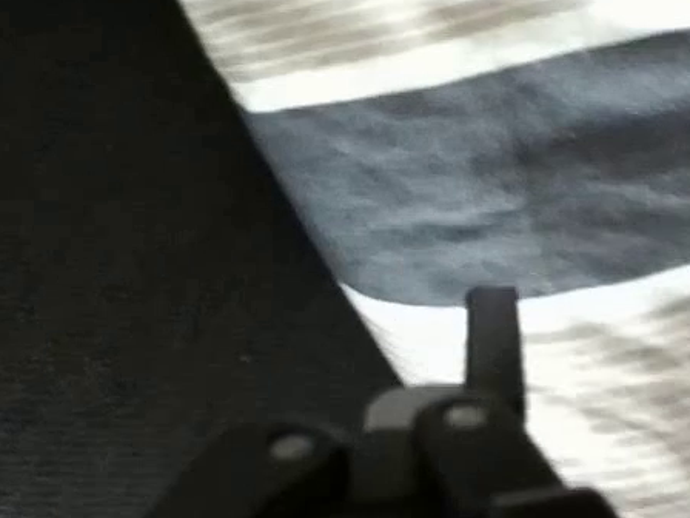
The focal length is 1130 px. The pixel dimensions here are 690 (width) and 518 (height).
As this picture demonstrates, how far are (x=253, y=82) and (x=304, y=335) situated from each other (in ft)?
0.330

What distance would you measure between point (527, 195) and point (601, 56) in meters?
0.044

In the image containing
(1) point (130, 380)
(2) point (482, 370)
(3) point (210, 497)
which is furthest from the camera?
(1) point (130, 380)

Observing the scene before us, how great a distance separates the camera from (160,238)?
406 mm

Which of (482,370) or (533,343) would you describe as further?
(533,343)

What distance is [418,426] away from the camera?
0.125 metres

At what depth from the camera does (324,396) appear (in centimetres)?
40.3

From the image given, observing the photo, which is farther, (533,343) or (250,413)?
(250,413)

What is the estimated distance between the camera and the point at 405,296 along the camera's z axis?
35.0 centimetres

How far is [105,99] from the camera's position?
16.65 inches

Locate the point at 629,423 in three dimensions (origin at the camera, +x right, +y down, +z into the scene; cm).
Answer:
(8.4, 4.8, 32.6)

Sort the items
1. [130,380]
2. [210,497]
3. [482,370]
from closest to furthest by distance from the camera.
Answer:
1. [210,497]
2. [482,370]
3. [130,380]

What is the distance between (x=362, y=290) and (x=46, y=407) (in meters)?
0.113

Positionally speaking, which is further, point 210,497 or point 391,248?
point 391,248

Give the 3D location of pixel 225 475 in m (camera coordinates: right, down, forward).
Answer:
(-0.012, 0.022, 0.115)

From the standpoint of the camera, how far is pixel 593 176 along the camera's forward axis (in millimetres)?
303

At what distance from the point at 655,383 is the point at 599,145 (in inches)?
2.87

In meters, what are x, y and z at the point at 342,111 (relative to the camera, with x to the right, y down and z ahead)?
(0.000, -0.043, 0.331)

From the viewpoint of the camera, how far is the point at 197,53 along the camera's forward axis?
43.8cm

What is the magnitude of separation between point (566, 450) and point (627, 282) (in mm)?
59

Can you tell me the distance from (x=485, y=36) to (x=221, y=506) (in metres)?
0.211

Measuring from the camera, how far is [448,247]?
0.330 metres

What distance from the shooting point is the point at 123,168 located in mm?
413
